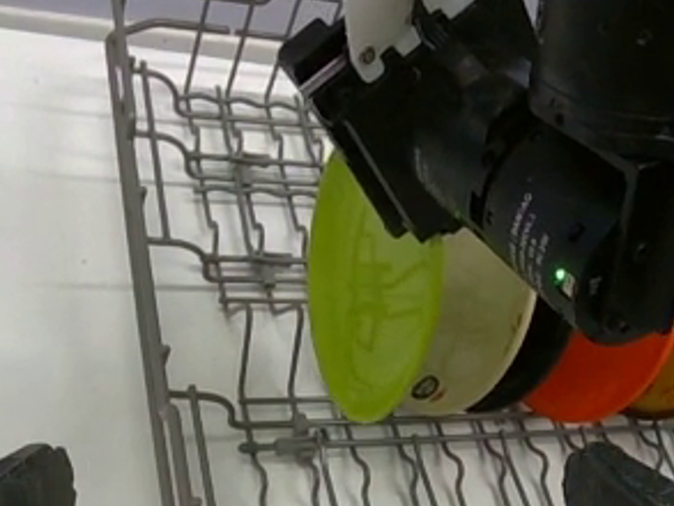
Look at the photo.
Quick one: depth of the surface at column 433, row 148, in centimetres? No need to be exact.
Roughly 30 cm.
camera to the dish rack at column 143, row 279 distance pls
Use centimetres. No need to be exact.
Depth: 43 cm.
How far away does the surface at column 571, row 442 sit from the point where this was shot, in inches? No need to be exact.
Around 21 in.
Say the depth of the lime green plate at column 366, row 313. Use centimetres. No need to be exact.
Depth: 44 cm.
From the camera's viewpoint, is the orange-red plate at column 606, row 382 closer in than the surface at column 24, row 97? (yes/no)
Yes
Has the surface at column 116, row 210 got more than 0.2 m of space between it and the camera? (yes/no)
Yes
